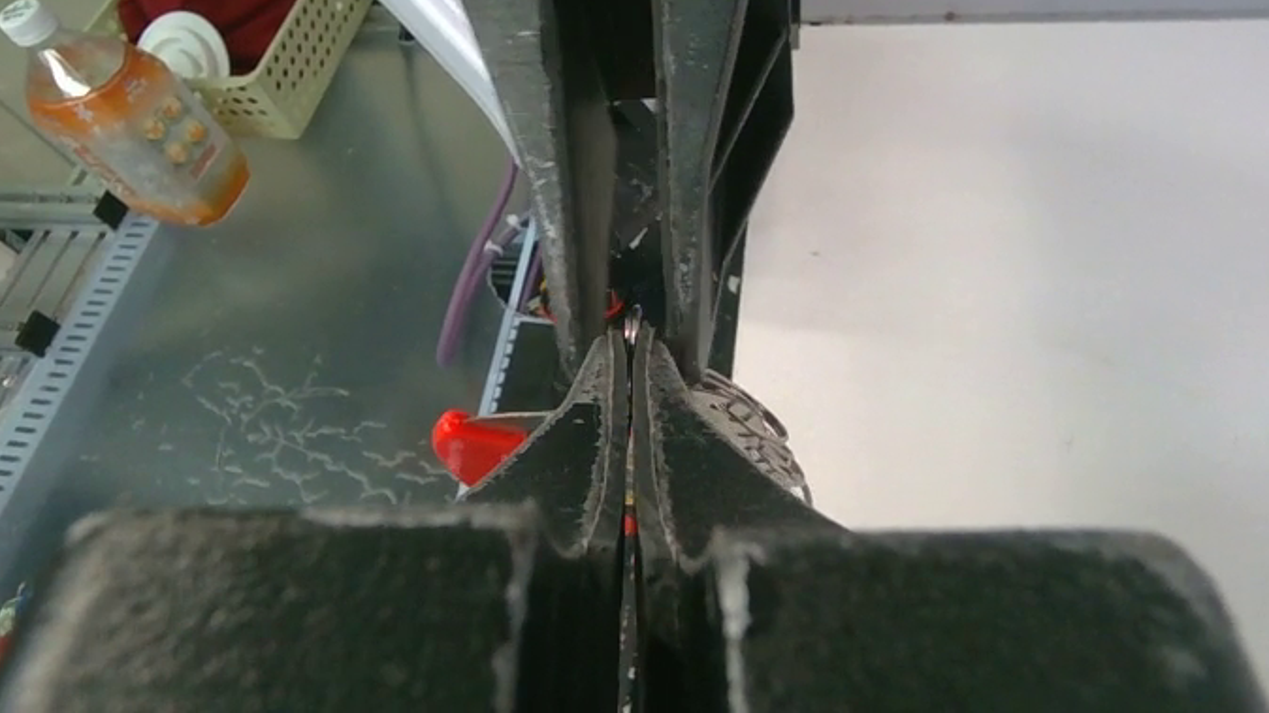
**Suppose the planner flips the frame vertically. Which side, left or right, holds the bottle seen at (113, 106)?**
Left

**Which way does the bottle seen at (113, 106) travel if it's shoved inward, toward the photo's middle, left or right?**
Right

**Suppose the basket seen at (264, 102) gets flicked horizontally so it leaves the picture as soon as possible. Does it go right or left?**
Left

